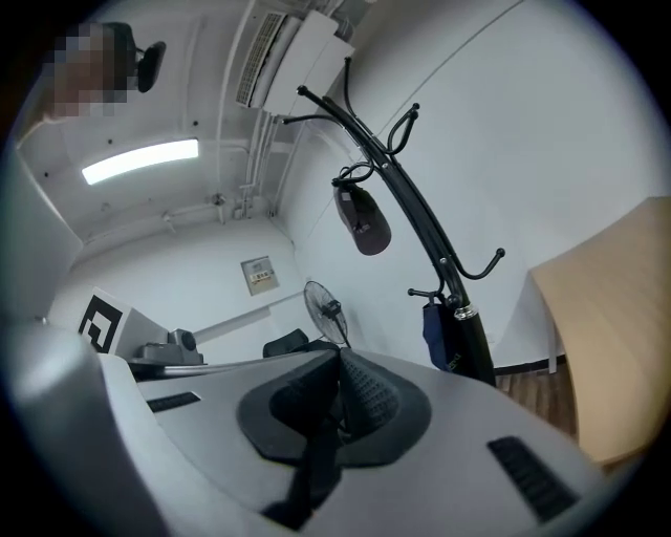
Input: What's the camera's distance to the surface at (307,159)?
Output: The surface at (307,159) lies at roughly 2.1 meters from the camera.
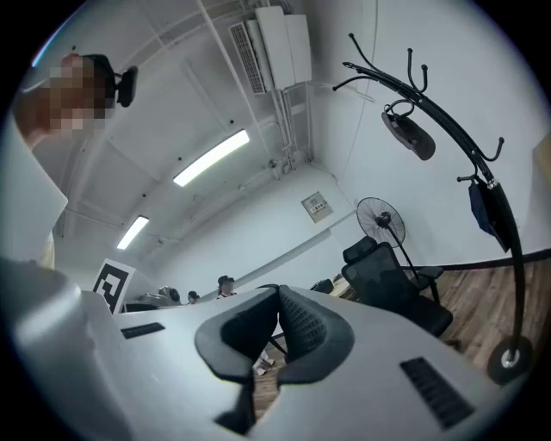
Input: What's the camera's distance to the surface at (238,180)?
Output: The surface at (238,180) lies at roughly 3.1 meters from the camera.
